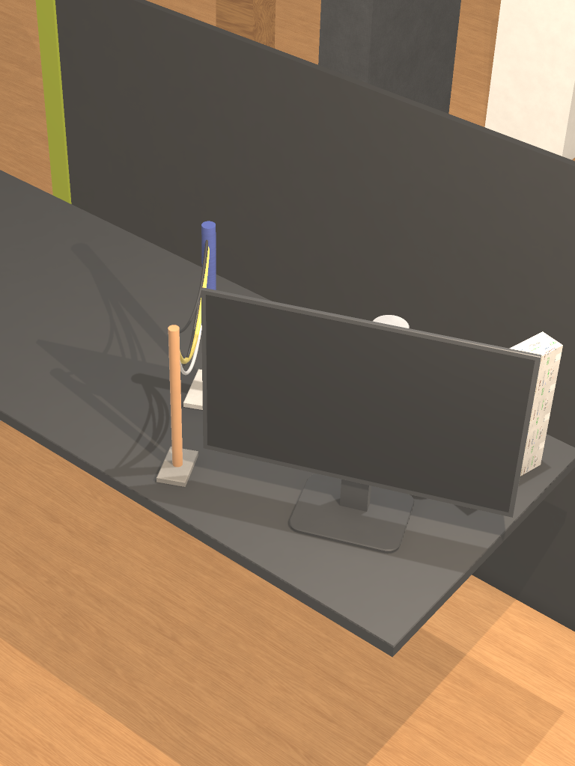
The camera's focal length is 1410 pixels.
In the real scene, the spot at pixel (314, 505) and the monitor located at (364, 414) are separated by 0.27 m, point to point.
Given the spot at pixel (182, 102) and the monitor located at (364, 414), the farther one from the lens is the spot at pixel (182, 102).
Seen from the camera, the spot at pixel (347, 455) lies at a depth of 2.67 m.
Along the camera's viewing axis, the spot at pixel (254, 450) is 2.73 m out.
